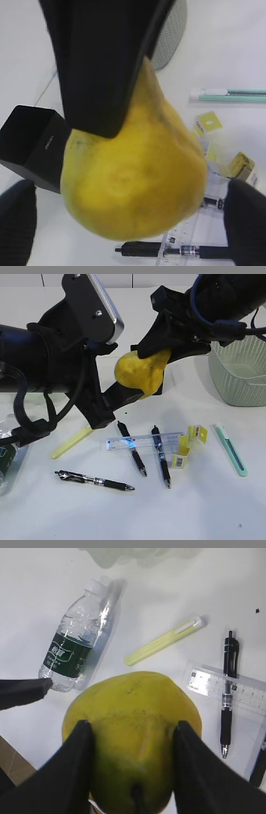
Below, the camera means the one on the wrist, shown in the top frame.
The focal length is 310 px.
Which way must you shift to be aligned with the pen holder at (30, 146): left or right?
left
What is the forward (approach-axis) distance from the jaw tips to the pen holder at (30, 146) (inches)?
8.5 inches
